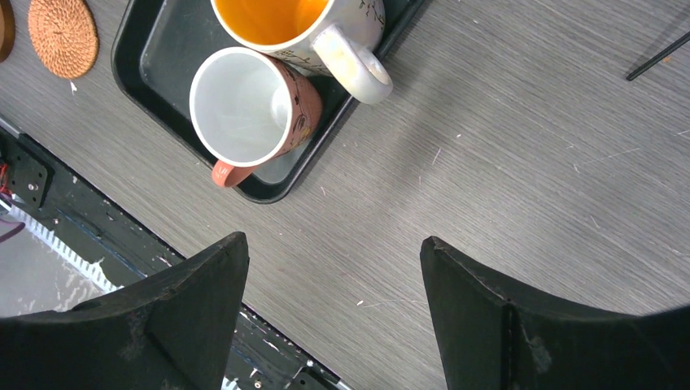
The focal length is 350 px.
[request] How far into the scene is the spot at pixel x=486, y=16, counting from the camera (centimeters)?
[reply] I'd estimate 28cm.
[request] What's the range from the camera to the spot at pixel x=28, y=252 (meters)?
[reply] I'd estimate 0.51m.
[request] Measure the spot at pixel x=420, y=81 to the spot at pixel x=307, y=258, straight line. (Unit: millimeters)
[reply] Somewhere around 209mm.
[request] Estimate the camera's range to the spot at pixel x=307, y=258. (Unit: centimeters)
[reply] Roughly 38cm from the viewpoint.
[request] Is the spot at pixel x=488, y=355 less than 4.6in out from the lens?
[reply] yes
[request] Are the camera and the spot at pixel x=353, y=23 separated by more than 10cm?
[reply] yes
